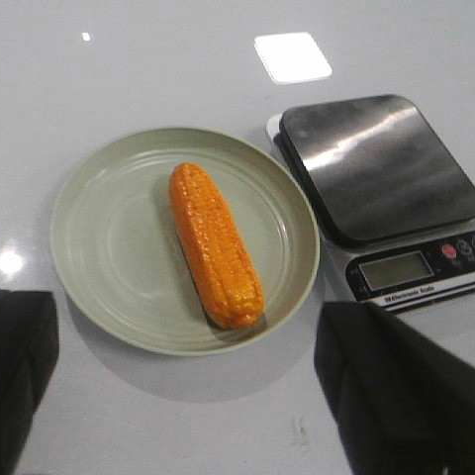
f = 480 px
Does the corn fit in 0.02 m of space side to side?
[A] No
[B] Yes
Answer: [A] No
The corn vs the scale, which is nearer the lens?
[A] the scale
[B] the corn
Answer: [B] the corn
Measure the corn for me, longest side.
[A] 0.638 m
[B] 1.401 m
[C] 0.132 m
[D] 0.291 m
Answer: [C] 0.132 m
